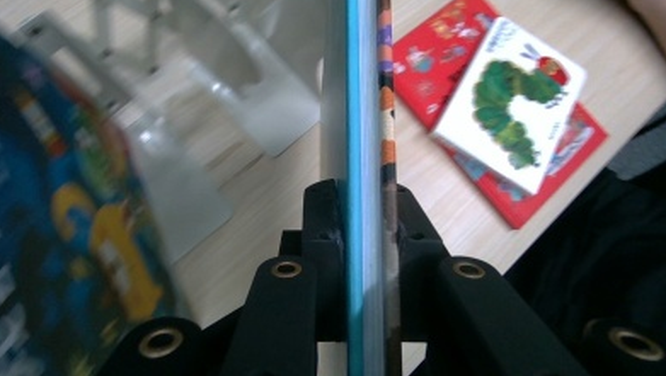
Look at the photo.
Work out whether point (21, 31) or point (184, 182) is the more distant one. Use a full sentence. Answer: When point (21, 31) and point (184, 182) are compared by camera distance, the farther is point (184, 182).
